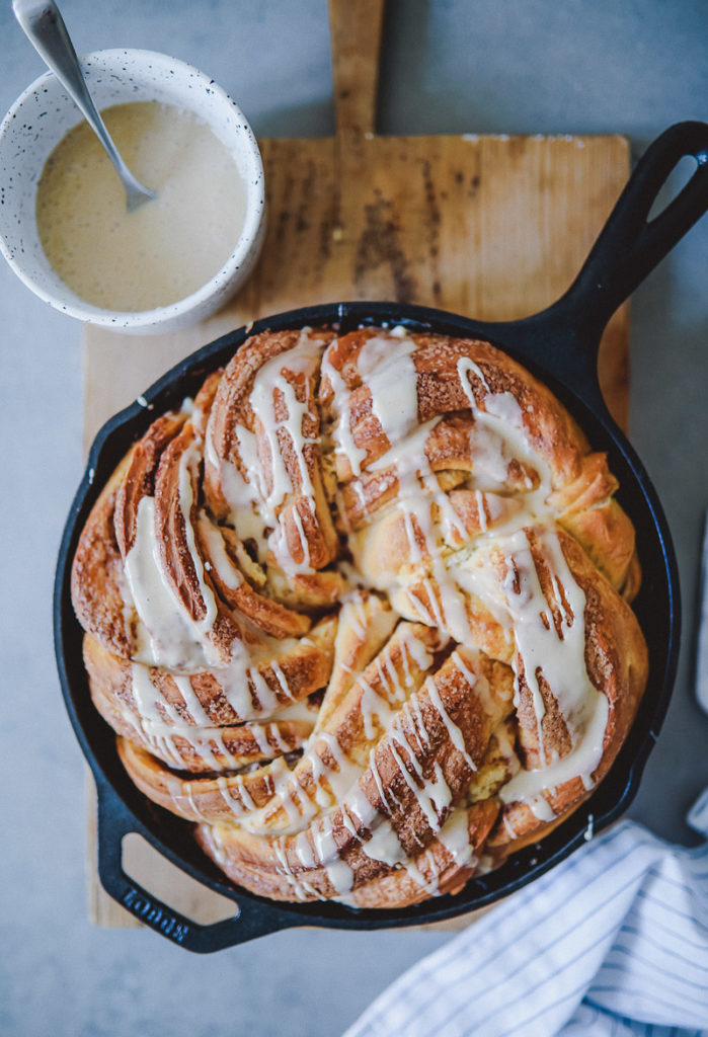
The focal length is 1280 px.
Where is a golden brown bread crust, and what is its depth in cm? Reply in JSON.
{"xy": [362, 614], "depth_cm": 54.6}
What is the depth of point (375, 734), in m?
0.536
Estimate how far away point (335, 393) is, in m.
0.544
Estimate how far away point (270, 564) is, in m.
0.543
